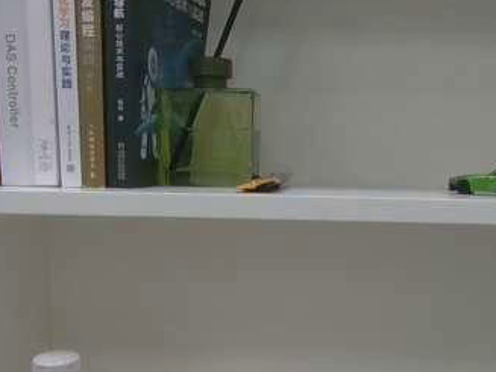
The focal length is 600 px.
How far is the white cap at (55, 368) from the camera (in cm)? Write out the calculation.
Actual size ~ 3.8 cm
Edge pixels: (32, 368), (81, 368)
Apparent size = 81 - 32 = 49 px
Depth = focal length * actual size / apparent size = 600 * 3.8 / 49 = 46.5 cm
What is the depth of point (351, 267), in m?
0.70
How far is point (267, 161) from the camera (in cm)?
67.7
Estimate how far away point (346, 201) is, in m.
0.44
